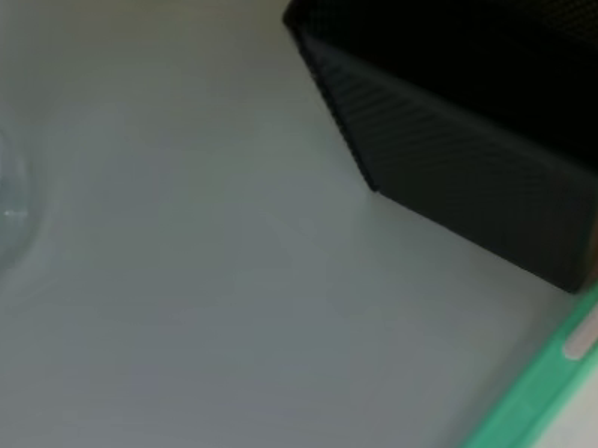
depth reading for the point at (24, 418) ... 28.5 centimetres.
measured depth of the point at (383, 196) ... 28.0 centimetres.
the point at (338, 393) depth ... 26.5 centimetres.
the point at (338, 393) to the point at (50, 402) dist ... 9.0 centimetres.
